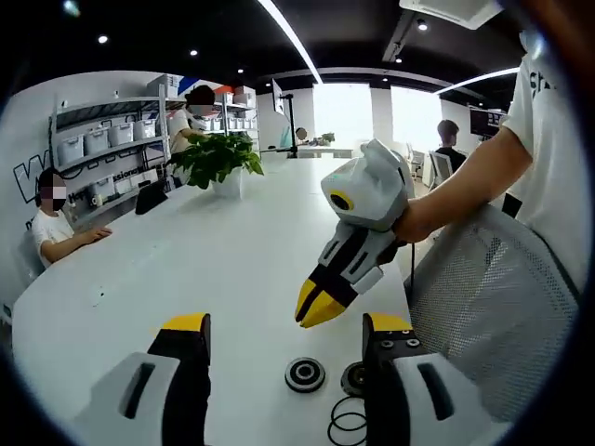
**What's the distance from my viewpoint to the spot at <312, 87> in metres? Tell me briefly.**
4.325 metres.

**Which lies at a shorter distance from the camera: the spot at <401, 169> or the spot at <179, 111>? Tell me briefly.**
Going with the spot at <401, 169>.

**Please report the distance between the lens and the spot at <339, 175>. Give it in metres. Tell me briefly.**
That's 0.176 metres.

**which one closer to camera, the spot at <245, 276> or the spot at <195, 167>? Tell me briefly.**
The spot at <245, 276>.

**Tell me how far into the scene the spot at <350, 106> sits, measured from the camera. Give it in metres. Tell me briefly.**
Maybe 4.362 metres.

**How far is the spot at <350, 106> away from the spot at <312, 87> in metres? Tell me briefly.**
Looks like 1.121 metres.

